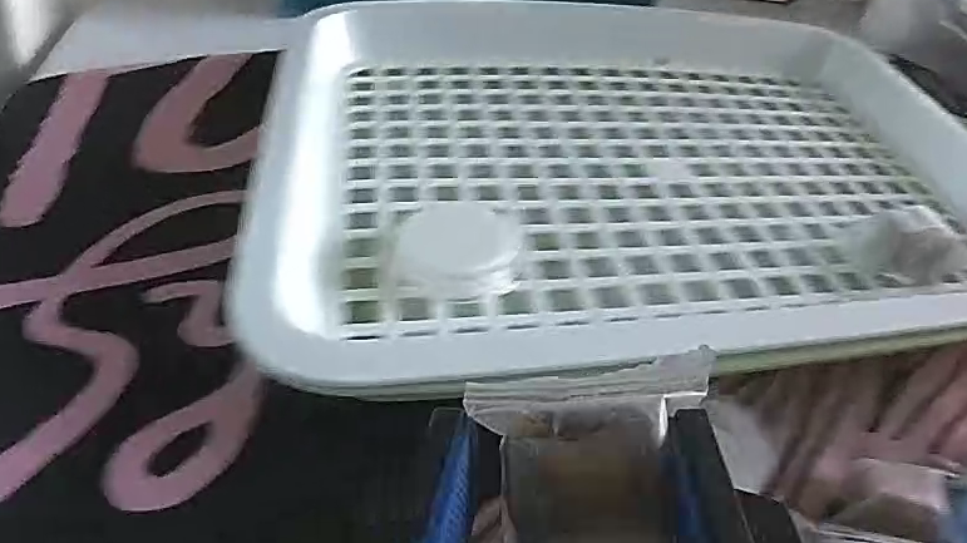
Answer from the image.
Left/right direction to push the white round lid to the white slotted tray seen at (680, 164): right.
The vertical direction in the picture that takes the white round lid to the white slotted tray seen at (680, 164) is up.
